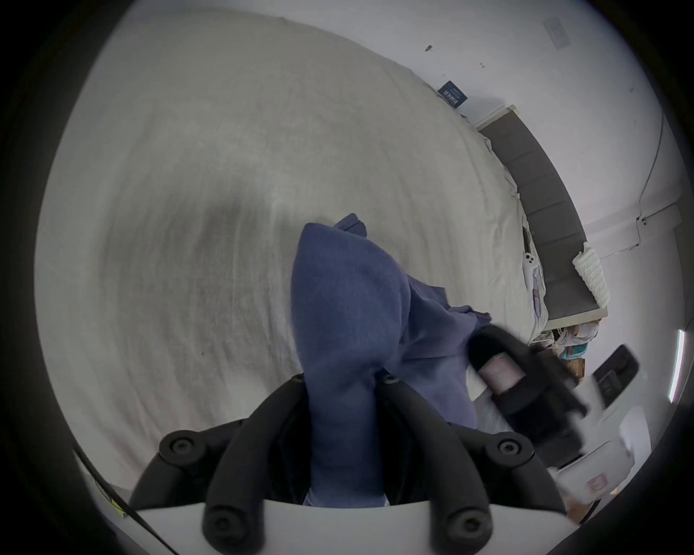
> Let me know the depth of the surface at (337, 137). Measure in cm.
17.9 cm
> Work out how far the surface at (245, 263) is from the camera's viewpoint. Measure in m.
0.114 m
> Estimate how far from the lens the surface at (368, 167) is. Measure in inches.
7.6 in
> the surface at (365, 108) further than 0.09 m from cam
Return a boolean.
True
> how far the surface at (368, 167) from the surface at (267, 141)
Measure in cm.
10.4 cm
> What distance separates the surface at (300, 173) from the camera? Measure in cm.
14.8 cm
